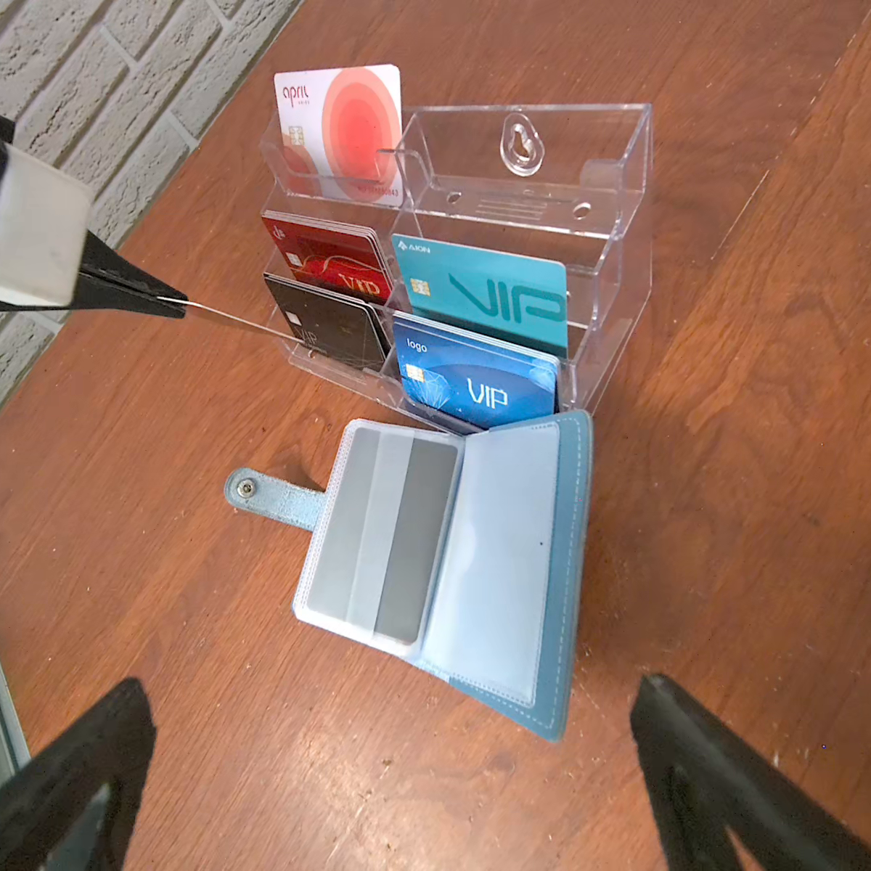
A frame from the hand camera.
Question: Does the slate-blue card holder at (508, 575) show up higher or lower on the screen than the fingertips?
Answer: higher

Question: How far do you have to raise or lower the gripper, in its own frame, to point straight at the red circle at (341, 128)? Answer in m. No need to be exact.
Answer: 0.10 metres up

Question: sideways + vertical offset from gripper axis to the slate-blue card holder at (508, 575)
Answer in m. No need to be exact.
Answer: 0.05 metres to the right / 0.04 metres down

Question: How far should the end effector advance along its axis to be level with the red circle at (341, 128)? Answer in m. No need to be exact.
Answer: 0.23 metres

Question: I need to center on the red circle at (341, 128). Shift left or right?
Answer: left

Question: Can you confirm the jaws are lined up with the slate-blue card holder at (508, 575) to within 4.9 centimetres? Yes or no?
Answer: no

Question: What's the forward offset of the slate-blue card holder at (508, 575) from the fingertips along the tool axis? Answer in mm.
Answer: 79 millimetres

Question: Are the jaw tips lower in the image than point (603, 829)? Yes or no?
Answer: no

